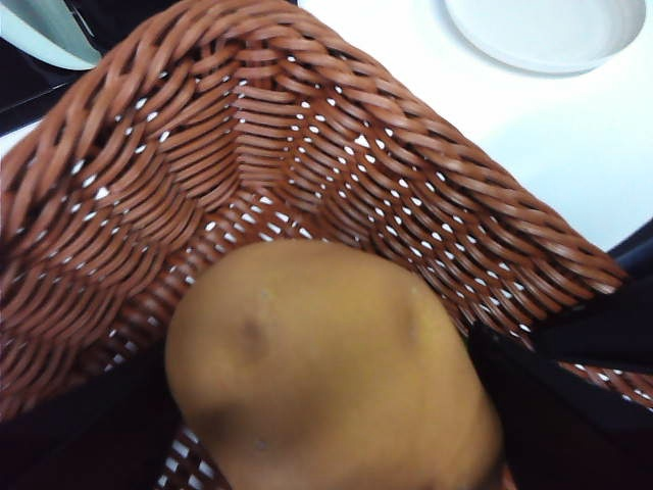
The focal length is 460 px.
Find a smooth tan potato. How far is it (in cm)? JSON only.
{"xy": [331, 372], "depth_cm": 8.0}
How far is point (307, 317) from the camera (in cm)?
8.2
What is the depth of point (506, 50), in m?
0.424
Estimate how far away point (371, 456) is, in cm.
7.7
